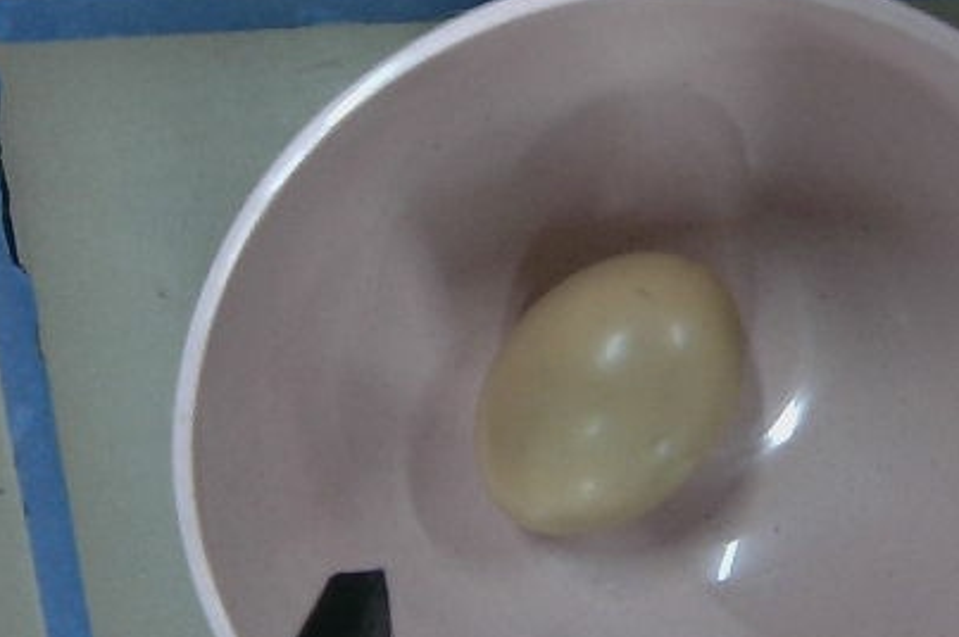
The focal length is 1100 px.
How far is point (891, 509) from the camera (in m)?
0.213
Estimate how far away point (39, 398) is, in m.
0.231
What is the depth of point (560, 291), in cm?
20.5
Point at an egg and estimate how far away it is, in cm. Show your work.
Pixel: (612, 386)
Edge pixels: (497, 504), (720, 282)
Apparent size = √((720 − 497)² + (504 − 282)²) = 315 px
Real size ≈ 5.8 cm
Depth = focal length × real size ÷ apparent size = 1100 × 5.8 ÷ 315 = 20.3 cm
